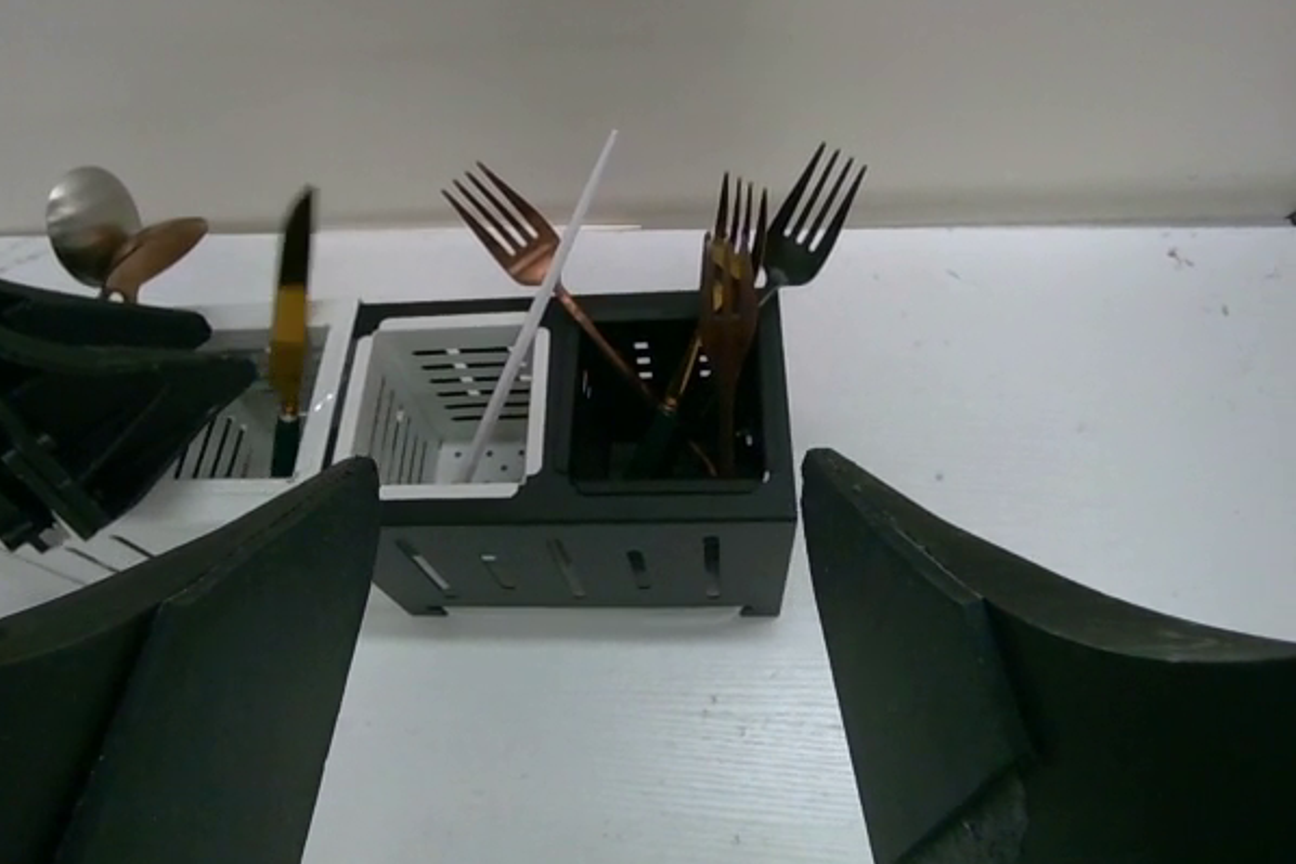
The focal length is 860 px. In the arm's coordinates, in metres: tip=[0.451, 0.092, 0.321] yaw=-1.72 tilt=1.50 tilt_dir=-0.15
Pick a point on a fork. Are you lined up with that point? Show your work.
Fork: pixel (729, 317)
Where the gripper would land if it went straight down: (679, 778)
Offset right in the picture ≈ 0.036 m
Offset up in the picture ≈ 0.145 m
Picture right, in the arm's axes = (cos(yaw), sin(yaw)) = (cos(-1.72), sin(-1.72)) = (-0.149, -0.989)
Picture up, in the arm's axes = (-sin(yaw), cos(yaw)) = (0.989, -0.149)
Move = offset right × picture right + offset up × picture up = 0.036 × (-0.149, -0.989) + 0.145 × (0.989, -0.149) = (0.138, -0.057) m
New position = tip + move = (0.451, 0.092) + (0.138, -0.057) = (0.589, 0.035) m
Length of the move = √(0.138² + (-0.057)²) = 0.149 m
Lined up (within 0.02 m)? 0.149 ≥ 0.02, so no
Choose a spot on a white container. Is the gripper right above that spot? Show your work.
White container: pixel (425, 375)
Where the gripper would land if it went straight down: (679, 778)
Offset right in the picture ≈ -0.105 m
Offset up in the picture ≈ 0.159 m
Picture right, in the arm's axes = (cos(yaw), sin(yaw)) = (cos(-1.72), sin(-1.72)) = (-0.149, -0.989)
Picture up, in the arm's axes = (-sin(yaw), cos(yaw)) = (0.989, -0.149)
Move = offset right × picture right + offset up × picture up = -0.105 × (-0.149, -0.989) + 0.159 × (0.989, -0.149) = (0.173, 0.080) m
New position = tip + move = (0.451, 0.092) + (0.173, 0.080) = (0.624, 0.172) m
Length of the move = √(0.173² + 0.080²) = 0.191 m
Lined up (within 0.02 m)? 0.191 ≥ 0.02, so no
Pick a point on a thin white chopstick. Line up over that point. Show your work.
Thin white chopstick: pixel (545, 289)
Where the gripper would land if it went straight down: (679, 778)
Offset right in the picture ≈ -0.038 m
Offset up in the picture ≈ 0.159 m
Picture right, in the arm's axes = (cos(yaw), sin(yaw)) = (cos(-1.72), sin(-1.72)) = (-0.149, -0.989)
Picture up, in the arm's axes = (-sin(yaw), cos(yaw)) = (0.989, -0.149)
Move = offset right × picture right + offset up × picture up = -0.038 × (-0.149, -0.989) + 0.159 × (0.989, -0.149) = (0.163, 0.014) m
New position = tip + move = (0.451, 0.092) + (0.163, 0.014) = (0.614, 0.106) m
Length of the move = √(0.163² + 0.014²) = 0.164 m
Lined up to begin with (within 0.02 m)? 0.164 ≥ 0.02, so no
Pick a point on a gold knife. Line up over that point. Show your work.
Gold knife: pixel (291, 299)
Where the gripper would land if it went straight down: (679, 778)
Offset right in the picture ≈ -0.154 m
Offset up in the picture ≈ 0.172 m
Picture right, in the arm's axes = (cos(yaw), sin(yaw)) = (cos(-1.72), sin(-1.72)) = (-0.149, -0.989)
Picture up, in the arm's axes = (-sin(yaw), cos(yaw)) = (0.989, -0.149)
Move = offset right × picture right + offset up × picture up = -0.154 × (-0.149, -0.989) + 0.172 × (0.989, -0.149) = (0.193, 0.127) m
New position = tip + move = (0.451, 0.092) + (0.193, 0.127) = (0.644, 0.219) m
Length of the move = √(0.193² + 0.127²) = 0.231 m
Lined up to begin with (within 0.02 m)? 0.231 ≥ 0.02, so no
